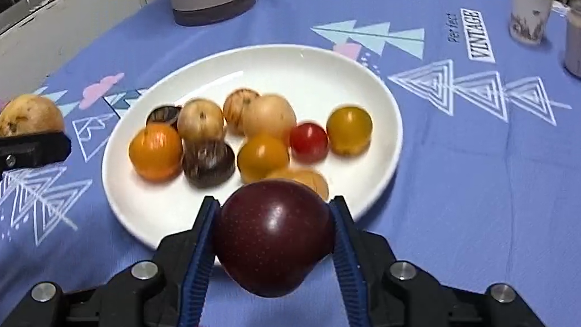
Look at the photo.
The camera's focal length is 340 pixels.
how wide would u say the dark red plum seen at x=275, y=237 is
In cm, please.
3.8 centimetres

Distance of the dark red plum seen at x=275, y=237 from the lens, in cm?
9.4 centimetres

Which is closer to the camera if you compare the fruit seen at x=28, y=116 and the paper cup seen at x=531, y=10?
the fruit

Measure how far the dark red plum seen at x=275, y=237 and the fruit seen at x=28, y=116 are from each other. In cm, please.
15.2 centimetres

